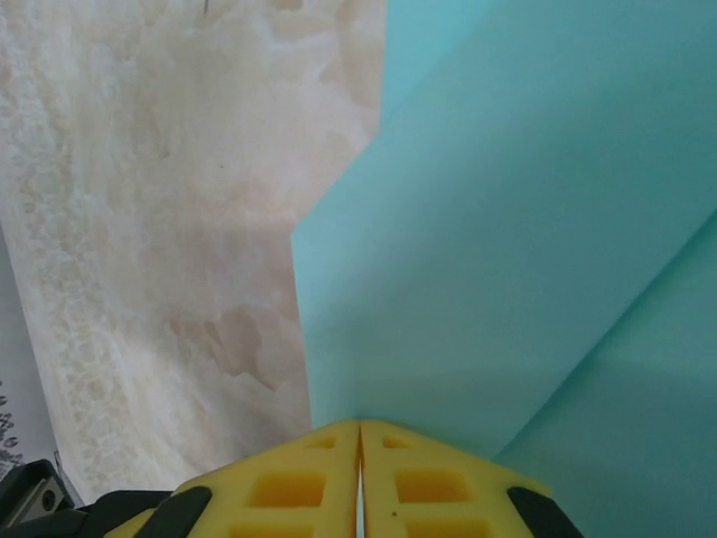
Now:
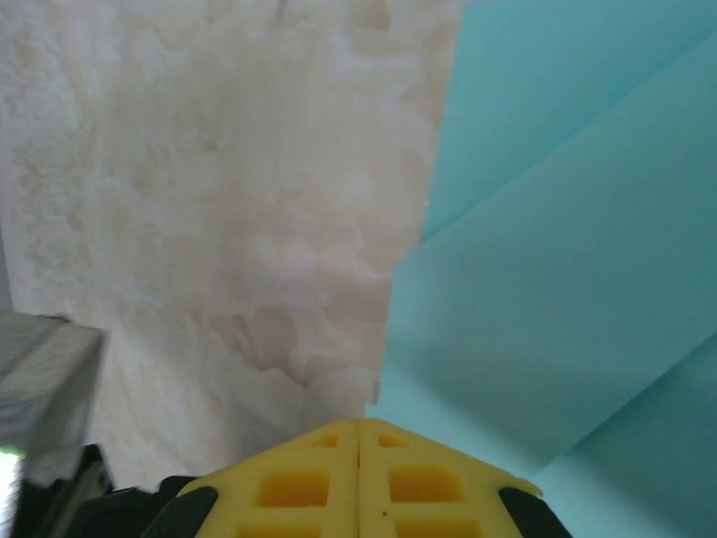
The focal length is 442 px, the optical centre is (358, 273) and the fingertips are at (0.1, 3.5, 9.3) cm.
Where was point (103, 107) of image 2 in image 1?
[74, 124]
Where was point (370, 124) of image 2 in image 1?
[297, 111]
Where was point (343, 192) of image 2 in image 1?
[281, 184]
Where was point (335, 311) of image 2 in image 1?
[289, 309]
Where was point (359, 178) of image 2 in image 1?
[293, 168]
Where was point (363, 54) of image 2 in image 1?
[283, 38]
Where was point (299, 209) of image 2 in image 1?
[246, 206]
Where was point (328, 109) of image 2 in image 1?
[259, 100]
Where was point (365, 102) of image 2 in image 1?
[290, 88]
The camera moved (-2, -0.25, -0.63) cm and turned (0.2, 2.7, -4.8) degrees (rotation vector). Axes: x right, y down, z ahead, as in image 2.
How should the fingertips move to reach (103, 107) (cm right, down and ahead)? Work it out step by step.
Match in image 1: (74, 124)
Lens distortion: small
Without the rotation = (74, 124) rotated by (-0.2, -2.7, 4.8) degrees = (58, 96)
Parallax in x = 58 - 103 = -45 px
Pixels from centre = 58 - 358 = -300 px
Depth = (focal length * move right - pixels from centre * move ahead) / parallax = (442 * (-2) - (-300) * (-0.63)) / (-45) = (-884 - 189) / (-45) = -1073 / (-45) = 23.8 cm
Right of the camera: about -13.9 cm
Down from the camera: about -9.1 cm
From the fingertips = (right, down, depth) - fingertips = (-13.9, -9.1, 23.8) - (0.1, 3.5, 9.3) = (-14.0, -12.6, 14.5) cm
Would closing now pinch that exact spot? no
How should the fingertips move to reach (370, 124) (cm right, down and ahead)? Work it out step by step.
Match in image 1: (297, 111)
Lens distortion: small
Without the rotation = (297, 111) rotated by (-0.2, -2.7, 4.8) degrees = (290, 106)
Parallax in x = 290 - 370 = -80 px
Pixels from centre = 290 - 358 = -68 px
Depth = (focal length * move right - pixels from centre * move ahead) / parallax = (442 * (-2) - (-68) * (-0.63)) / (-80) = (-884 - 42.84) / (-80) = -926.84 / (-80) = 11.6 cm
Right of the camera = (x - centre x) * depth / focal length = (370 - 358) * 11.6 / 442 = 0.3 cm
Down from the camera = (y - centre y) * depth / focal length = (124 - 273) * 11.6 / 442 = -3.9 cm
From the fingertips = (right, down, depth) - fingertips = (0.3, -3.9, 11.6) - (0.1, 3.5, 9.3) = (0.2, -7.4, 2.3) cm
Would closing now pinch that exact spot? no
